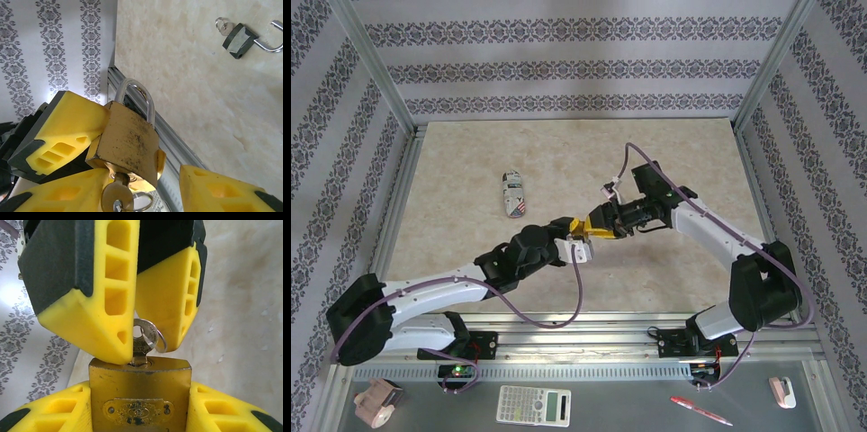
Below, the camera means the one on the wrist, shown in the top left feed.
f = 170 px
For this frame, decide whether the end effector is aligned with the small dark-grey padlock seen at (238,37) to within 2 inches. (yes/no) no
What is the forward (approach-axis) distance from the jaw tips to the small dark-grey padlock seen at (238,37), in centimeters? Roughly 15.1 centimeters.
